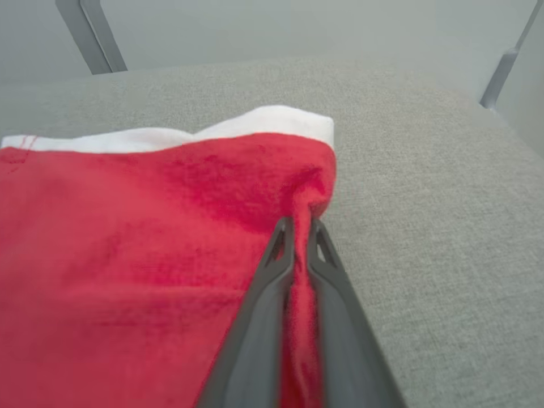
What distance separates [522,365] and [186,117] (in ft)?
0.875

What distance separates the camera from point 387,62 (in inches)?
13.49

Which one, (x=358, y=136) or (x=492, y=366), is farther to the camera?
(x=358, y=136)

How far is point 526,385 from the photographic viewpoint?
109mm

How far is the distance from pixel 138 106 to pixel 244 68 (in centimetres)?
12.8

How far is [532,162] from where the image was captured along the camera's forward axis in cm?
20.9

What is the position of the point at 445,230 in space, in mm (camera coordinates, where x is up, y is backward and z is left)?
(-17, -164, -106)

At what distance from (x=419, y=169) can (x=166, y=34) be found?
0.580 meters

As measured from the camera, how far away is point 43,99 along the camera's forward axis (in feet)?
0.896

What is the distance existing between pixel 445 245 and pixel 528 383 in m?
0.073

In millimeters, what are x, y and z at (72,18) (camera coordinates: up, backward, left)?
(351, -534, 377)

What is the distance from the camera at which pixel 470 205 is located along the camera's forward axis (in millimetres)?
176

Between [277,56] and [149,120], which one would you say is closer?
[149,120]

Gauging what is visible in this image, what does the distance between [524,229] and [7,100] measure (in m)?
0.446

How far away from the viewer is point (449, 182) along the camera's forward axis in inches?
7.54

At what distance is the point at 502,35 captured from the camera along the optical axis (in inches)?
24.74

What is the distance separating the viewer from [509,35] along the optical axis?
63.0 cm

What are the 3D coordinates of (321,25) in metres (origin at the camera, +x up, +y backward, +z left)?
(0.378, -0.580, -0.106)

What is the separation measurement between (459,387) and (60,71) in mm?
797

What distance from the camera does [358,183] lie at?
0.191 metres

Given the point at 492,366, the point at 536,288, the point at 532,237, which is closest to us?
the point at 492,366

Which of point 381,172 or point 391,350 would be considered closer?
point 391,350

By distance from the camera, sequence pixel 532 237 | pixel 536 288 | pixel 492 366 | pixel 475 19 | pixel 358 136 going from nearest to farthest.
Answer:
pixel 492 366 → pixel 536 288 → pixel 532 237 → pixel 358 136 → pixel 475 19
